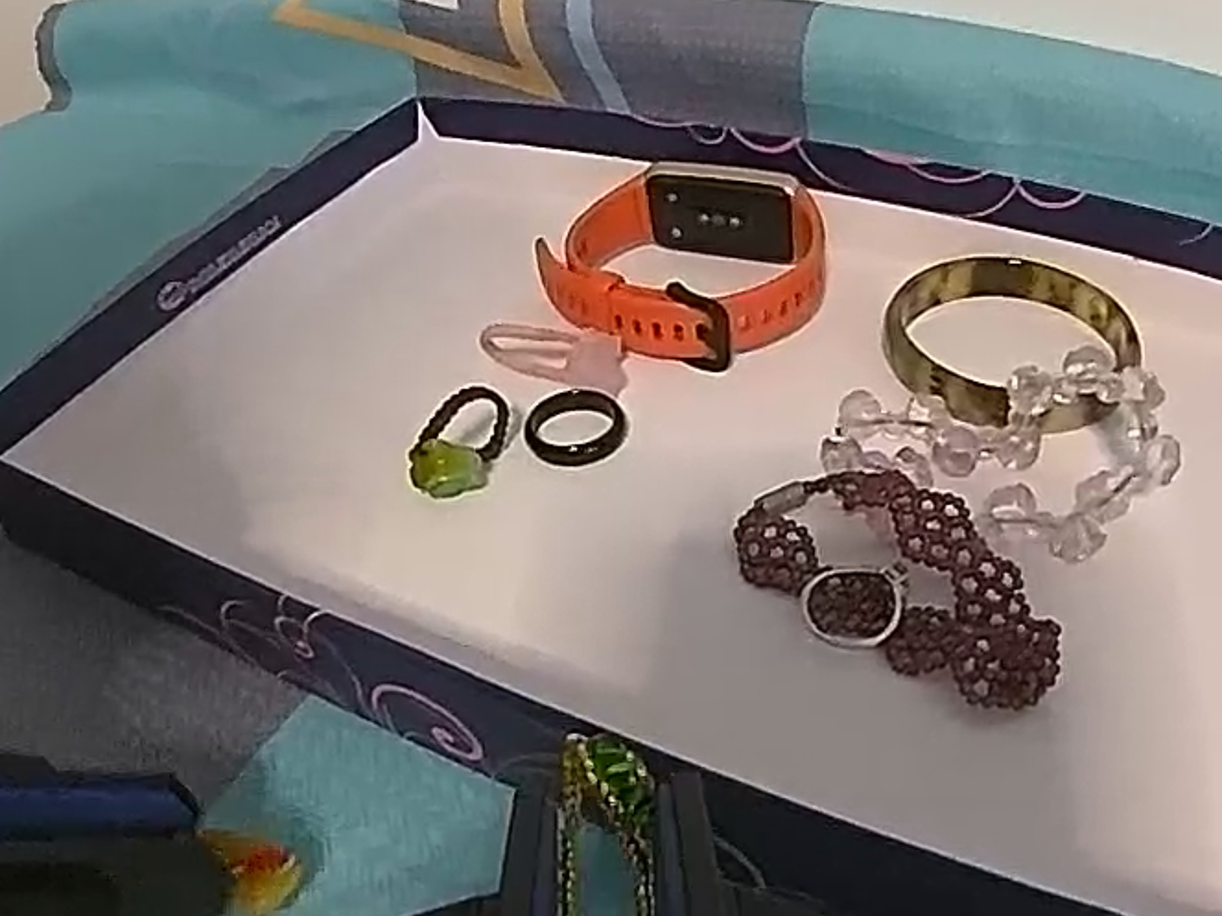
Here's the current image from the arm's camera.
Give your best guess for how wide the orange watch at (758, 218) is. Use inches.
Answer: 2.8 inches
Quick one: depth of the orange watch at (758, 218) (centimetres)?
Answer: 28.4 centimetres
